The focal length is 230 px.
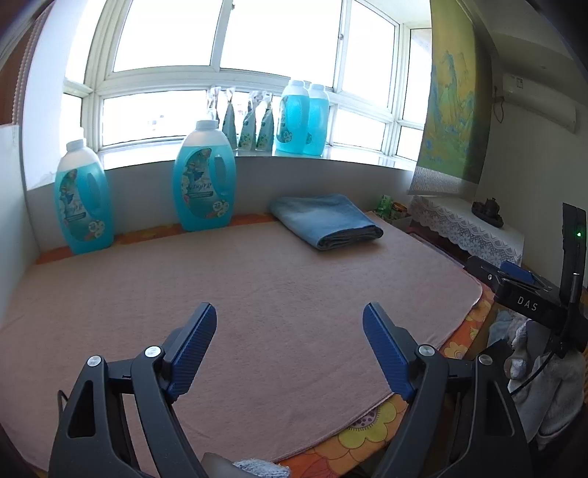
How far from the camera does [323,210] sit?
64.6 centimetres

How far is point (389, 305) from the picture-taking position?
1.318ft

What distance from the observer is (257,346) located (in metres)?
0.29

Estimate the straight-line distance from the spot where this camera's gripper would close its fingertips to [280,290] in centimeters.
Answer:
27.8

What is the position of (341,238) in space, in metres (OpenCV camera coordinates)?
(0.127, -0.018, 0.560)

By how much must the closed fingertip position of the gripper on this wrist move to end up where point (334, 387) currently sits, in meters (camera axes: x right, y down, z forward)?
(0.056, 0.149, 0.119)

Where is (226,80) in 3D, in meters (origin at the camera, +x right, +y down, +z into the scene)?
(-0.324, -0.825, 0.884)

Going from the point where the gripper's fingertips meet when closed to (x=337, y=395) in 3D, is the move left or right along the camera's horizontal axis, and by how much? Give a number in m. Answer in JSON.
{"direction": "right", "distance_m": 0.059}

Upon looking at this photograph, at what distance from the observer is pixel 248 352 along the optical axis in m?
0.28

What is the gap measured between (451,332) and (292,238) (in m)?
0.44

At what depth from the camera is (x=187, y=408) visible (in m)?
0.20

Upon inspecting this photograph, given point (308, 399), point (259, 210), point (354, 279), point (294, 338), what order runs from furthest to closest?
point (259, 210)
point (354, 279)
point (294, 338)
point (308, 399)

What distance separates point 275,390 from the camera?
241mm

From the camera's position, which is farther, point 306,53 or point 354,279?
point 306,53

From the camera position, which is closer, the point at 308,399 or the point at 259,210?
the point at 308,399

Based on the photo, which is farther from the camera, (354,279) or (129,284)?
(354,279)

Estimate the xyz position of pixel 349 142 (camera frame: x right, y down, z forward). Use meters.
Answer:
(0.467, -0.822, 1.639)

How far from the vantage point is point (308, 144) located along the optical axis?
29.04 inches

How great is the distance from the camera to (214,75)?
2.755ft

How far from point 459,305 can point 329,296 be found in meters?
0.33

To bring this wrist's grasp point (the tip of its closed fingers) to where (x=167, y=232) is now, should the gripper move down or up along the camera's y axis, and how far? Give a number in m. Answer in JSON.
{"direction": "up", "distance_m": 0.069}

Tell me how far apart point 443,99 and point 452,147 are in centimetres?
34.0

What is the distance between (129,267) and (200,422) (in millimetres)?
337

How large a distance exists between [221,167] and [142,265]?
0.28 meters

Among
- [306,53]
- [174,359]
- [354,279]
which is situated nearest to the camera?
[174,359]

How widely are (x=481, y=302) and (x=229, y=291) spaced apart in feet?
2.04

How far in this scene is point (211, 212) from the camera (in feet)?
1.72
